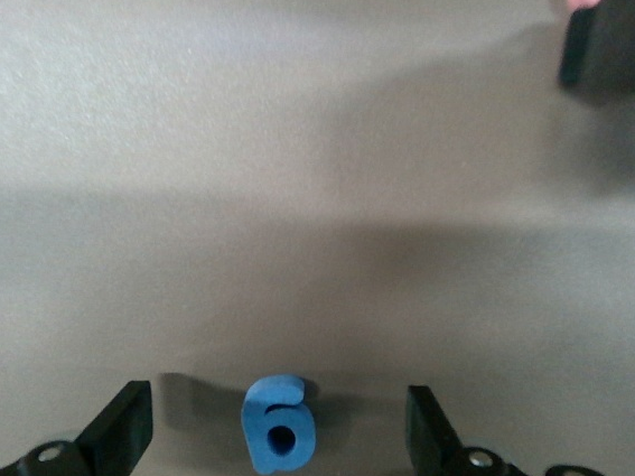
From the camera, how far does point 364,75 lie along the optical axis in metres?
0.137

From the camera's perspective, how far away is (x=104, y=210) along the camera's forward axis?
14.1cm

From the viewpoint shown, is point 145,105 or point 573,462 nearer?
point 145,105

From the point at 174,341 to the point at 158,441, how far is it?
1.54 inches

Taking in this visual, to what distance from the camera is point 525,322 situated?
150mm

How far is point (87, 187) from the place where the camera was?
14.0cm

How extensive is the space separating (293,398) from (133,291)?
65 millimetres

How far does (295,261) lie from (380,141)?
4.8cm

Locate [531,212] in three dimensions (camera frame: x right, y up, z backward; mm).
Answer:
(71, 9, -144)

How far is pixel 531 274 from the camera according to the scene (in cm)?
14.7

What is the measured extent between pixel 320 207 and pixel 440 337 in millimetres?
61

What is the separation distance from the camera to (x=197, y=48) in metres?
0.135

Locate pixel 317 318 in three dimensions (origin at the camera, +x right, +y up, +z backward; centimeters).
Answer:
(0.0, -2.7, -14.8)

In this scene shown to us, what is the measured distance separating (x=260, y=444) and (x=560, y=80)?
0.154 m

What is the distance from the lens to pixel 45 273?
5.66 inches

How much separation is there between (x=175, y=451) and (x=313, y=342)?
65 millimetres

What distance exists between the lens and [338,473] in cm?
15.6

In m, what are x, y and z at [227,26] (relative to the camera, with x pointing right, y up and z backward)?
(-0.028, 0.066, -0.134)

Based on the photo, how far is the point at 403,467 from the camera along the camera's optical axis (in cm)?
15.7
